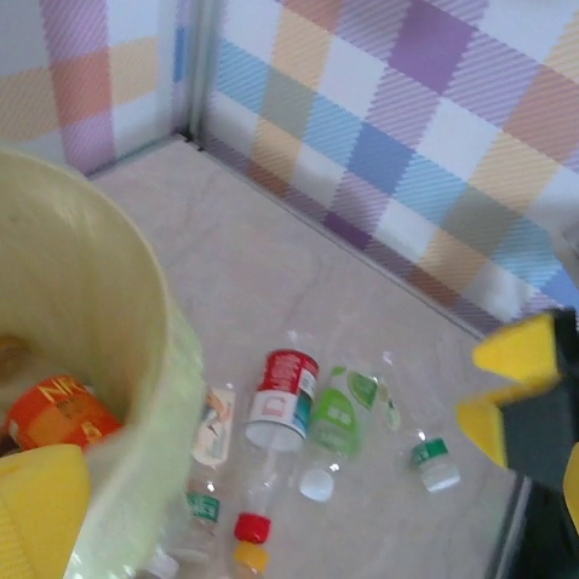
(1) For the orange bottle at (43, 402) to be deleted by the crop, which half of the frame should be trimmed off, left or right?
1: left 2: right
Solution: 1
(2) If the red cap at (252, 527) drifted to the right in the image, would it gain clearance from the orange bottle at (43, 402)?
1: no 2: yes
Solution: 2
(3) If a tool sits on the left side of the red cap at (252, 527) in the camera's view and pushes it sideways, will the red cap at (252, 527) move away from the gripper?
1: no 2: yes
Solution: 1
